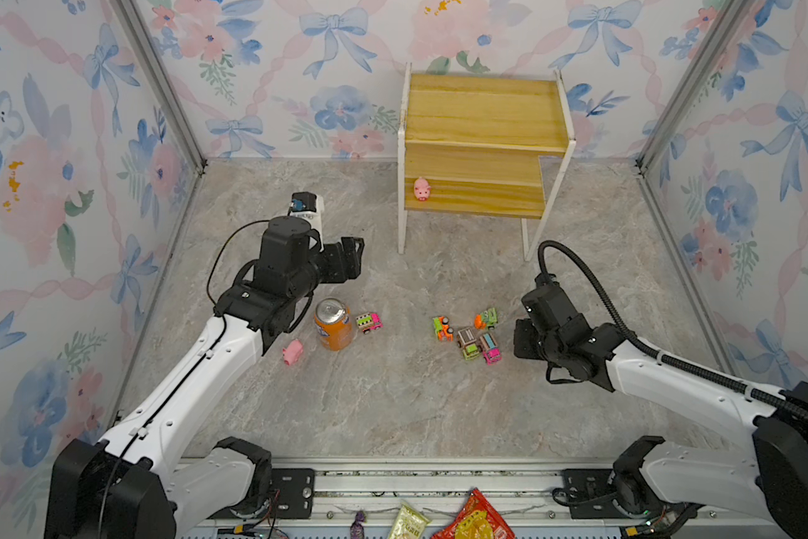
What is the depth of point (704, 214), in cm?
104.9
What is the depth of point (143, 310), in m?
1.018
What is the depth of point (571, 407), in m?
0.850
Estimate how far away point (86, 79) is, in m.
0.824
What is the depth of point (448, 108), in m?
0.864
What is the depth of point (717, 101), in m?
1.002
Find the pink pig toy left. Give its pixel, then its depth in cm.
(294, 349), 90.1 cm
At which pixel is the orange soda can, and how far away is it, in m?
(332, 323), 0.836 m
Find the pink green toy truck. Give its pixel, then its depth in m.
(367, 322), 0.917 m
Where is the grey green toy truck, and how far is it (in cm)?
(469, 344), 88.8 cm
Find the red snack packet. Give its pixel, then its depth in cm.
(475, 522), 71.7 cm
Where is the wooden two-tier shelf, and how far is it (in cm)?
(499, 146), 79.7 cm
